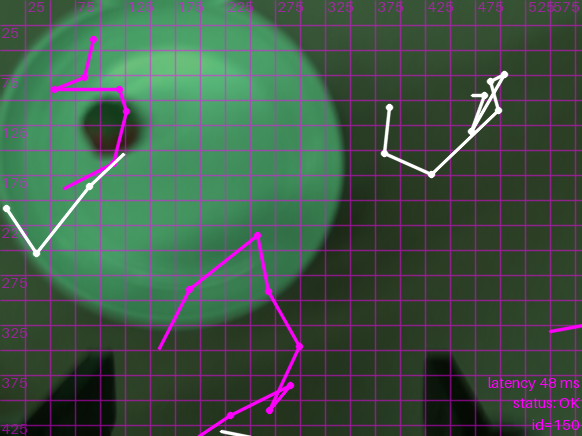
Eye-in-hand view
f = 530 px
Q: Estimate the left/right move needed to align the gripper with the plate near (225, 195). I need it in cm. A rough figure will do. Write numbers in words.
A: Left: four centimetres.
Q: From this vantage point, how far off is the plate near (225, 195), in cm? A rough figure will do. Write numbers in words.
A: Thirty-two centimetres.
